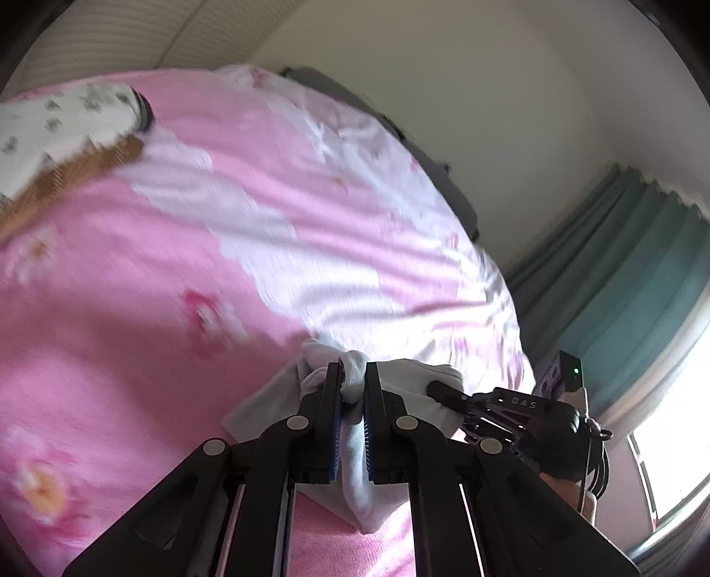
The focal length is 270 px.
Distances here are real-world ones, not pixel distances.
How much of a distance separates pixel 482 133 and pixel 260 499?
7.790 ft

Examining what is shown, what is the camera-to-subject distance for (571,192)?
1814mm

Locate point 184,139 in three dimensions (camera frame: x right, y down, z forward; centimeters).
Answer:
(-24.1, -23.6, 29.0)

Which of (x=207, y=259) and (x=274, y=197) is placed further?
(x=274, y=197)

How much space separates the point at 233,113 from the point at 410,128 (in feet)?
5.719

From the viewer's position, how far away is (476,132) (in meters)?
1.668

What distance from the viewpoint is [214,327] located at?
21.3 cm

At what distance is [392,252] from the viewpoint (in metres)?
0.483

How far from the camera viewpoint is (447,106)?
157.3 centimetres

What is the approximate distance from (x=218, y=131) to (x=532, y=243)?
8.892 feet

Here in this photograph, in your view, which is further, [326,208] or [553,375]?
[326,208]

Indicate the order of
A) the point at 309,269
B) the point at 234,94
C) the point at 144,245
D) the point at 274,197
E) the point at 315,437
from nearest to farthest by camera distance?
the point at 315,437 < the point at 144,245 < the point at 309,269 < the point at 274,197 < the point at 234,94

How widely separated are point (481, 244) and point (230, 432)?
8.229 feet

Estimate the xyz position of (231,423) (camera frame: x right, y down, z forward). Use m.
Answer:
(-0.083, 0.085, 0.164)

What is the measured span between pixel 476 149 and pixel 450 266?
1782 millimetres

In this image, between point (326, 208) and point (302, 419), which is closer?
point (302, 419)

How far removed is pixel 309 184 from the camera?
0.450 metres

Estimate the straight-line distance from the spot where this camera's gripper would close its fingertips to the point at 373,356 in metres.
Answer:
0.224

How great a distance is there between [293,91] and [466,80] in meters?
1.681

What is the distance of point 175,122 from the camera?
291 millimetres

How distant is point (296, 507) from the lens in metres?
0.157

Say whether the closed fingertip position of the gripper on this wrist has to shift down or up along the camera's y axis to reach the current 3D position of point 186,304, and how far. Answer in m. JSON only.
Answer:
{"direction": "up", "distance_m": 0.033}

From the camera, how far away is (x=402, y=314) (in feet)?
1.317

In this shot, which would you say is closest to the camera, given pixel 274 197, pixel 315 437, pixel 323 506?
pixel 315 437

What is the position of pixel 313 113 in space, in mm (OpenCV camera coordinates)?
(-101, -517, 614)

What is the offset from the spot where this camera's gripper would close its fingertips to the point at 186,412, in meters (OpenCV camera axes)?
(-0.113, 0.041, 0.022)

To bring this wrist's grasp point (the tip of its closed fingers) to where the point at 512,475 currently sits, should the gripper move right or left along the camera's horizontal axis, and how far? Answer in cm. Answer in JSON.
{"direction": "right", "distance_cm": 4.1}
